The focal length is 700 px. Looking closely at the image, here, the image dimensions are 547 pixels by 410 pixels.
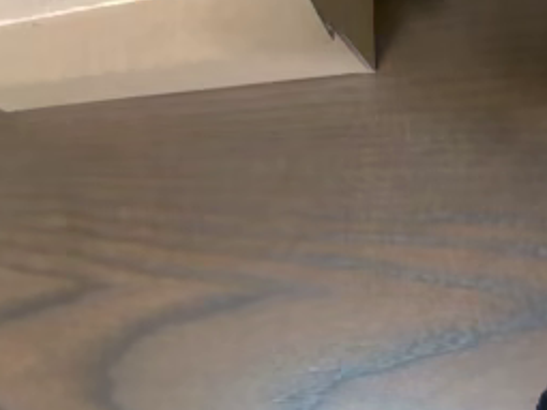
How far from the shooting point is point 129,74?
10.75 inches

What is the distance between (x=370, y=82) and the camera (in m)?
0.279

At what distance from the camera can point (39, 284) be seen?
1.066 ft

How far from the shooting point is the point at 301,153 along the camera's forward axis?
28.6 cm

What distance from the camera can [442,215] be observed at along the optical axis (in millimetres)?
263

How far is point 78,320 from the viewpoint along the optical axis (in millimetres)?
314

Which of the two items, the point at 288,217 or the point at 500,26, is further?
the point at 288,217

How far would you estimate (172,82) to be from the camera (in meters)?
0.292

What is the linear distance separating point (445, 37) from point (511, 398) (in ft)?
0.433

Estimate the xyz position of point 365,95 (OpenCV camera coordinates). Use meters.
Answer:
(0.036, -0.043, 0.279)

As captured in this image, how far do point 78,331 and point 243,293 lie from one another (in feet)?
0.276

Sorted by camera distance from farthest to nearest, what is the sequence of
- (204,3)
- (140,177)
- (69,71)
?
(140,177) > (69,71) > (204,3)

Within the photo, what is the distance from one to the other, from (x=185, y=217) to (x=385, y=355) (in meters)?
0.100

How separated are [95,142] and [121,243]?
51 millimetres

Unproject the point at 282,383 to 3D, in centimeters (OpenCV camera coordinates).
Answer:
(0.3, 6.9, 27.7)

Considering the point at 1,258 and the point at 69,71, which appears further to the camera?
the point at 1,258

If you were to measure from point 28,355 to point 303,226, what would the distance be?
0.147 meters

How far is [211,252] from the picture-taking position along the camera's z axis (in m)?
0.295

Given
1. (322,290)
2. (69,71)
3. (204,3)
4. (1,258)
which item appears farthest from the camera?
(1,258)

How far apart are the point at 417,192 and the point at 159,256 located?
11.3 cm

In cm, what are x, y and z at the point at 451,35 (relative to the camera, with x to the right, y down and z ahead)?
(6.7, -6.4, 27.0)

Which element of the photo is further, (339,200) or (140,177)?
(140,177)

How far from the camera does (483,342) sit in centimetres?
25.3
